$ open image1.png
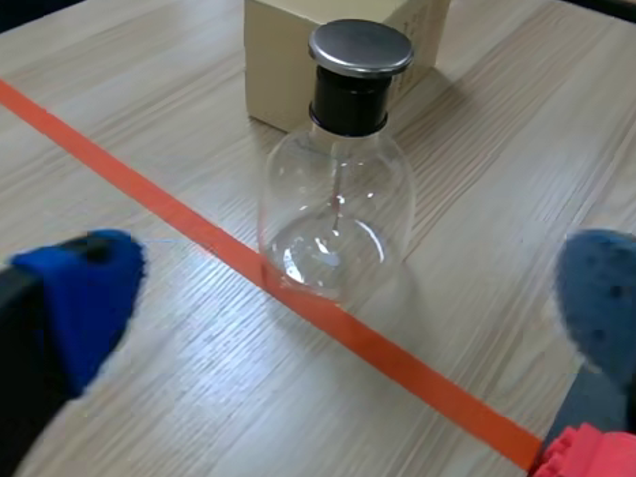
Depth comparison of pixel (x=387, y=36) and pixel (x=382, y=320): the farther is pixel (x=382, y=320).
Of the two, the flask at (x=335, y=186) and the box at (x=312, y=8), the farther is the box.
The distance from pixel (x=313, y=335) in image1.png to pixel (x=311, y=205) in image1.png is 7.9 centimeters.
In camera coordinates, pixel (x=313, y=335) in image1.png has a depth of 31.5 centimeters.
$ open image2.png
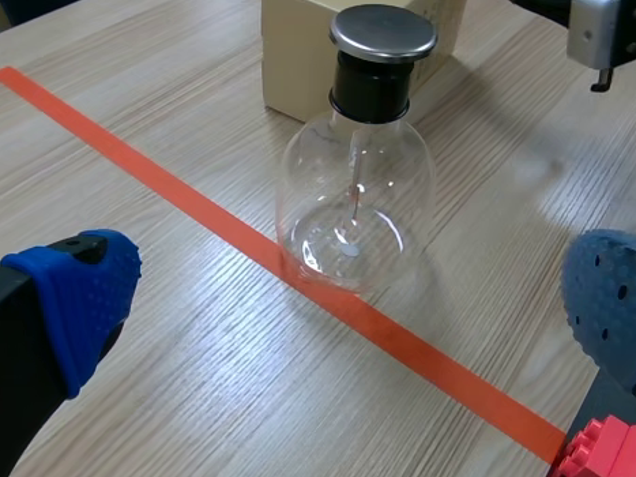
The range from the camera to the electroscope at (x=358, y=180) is 28.1 centimeters.
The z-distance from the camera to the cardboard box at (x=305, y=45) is 38.4 centimeters.
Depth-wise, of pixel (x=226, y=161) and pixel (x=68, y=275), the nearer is pixel (x=68, y=275).
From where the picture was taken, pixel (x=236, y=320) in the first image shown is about 31.9 centimeters away.
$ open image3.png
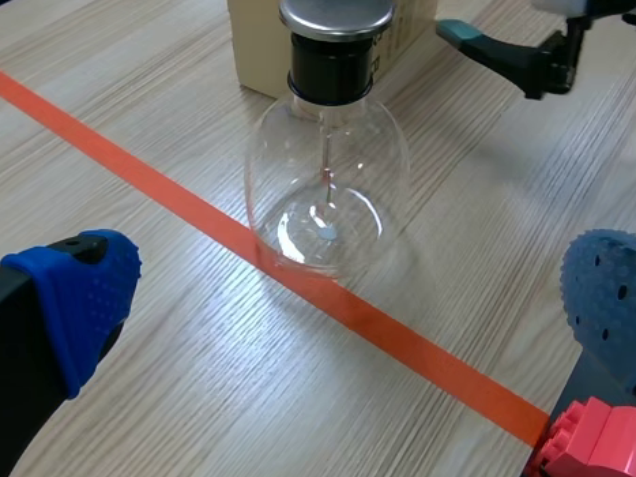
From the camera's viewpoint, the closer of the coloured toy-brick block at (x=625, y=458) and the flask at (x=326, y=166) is the coloured toy-brick block.
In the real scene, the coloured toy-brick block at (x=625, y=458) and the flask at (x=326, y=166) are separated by 18.3 centimeters, point to point.
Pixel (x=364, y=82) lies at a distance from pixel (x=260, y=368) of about 15.6 centimeters.
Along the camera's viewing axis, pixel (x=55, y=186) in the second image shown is 37.7 centimeters out.
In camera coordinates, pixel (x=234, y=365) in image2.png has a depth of 29.5 centimeters.
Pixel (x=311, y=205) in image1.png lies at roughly 29.1 centimeters from the camera.
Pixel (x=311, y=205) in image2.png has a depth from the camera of 29.3 centimeters.
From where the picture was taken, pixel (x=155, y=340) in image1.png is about 30.7 centimeters away.
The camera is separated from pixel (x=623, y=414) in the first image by 28.8 centimeters.
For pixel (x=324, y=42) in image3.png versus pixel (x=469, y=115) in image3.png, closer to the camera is pixel (x=324, y=42) in image3.png.
